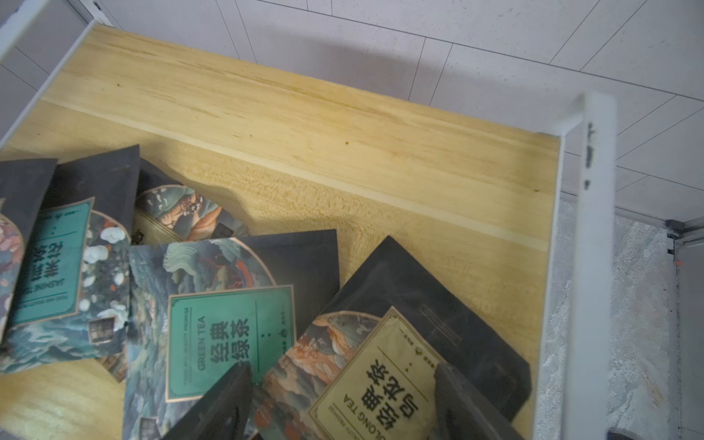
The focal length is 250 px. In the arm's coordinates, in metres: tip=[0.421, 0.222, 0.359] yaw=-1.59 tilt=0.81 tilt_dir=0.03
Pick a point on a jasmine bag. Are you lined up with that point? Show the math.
Jasmine bag: pixel (58, 263)
Spot straight below the gripper: (342, 374)
Offset right in the picture ≈ -0.126 m
Offset up in the picture ≈ 0.040 m
Picture right, in the arm's axes = (cos(yaw), sin(yaw)) = (cos(-1.59), sin(-1.59)) = (-0.019, -1.000)
Picture up, in the arm's axes = (-sin(yaw), cos(yaw)) = (1.000, -0.019)
Move = offset right × picture right + offset up × picture up = -0.126 × (-0.019, -1.000) + 0.040 × (1.000, -0.019) = (0.042, 0.125) m
Goal = tip + move = (0.421, 0.222) + (0.042, 0.125) = (0.463, 0.347) m
Distance to move = √(0.042² + 0.125²) = 0.132 m
Lined up (within 0.02 m)? 0.132 ≥ 0.02, so no
